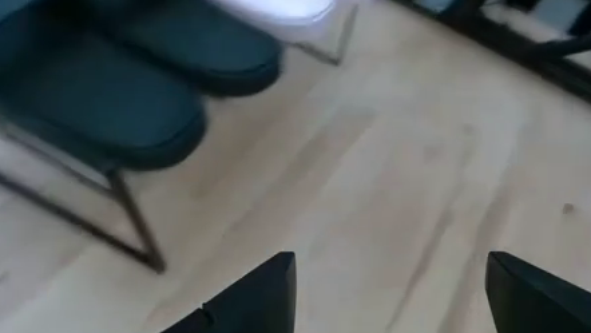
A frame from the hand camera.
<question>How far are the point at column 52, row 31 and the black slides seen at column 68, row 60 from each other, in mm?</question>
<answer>Roughly 32 millimetres in a straight line.</answer>
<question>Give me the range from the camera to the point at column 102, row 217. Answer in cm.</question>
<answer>Its depth is about 45.0 centimetres.</answer>
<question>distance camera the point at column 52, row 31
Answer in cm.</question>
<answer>Around 34.1 centimetres.</answer>
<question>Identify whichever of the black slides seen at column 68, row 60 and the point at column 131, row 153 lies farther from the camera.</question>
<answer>The black slides seen at column 68, row 60, by depth.</answer>
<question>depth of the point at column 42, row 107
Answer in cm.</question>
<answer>Approximately 30.0 centimetres.</answer>
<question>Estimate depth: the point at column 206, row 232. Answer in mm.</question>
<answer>It's about 453 millimetres away.</answer>
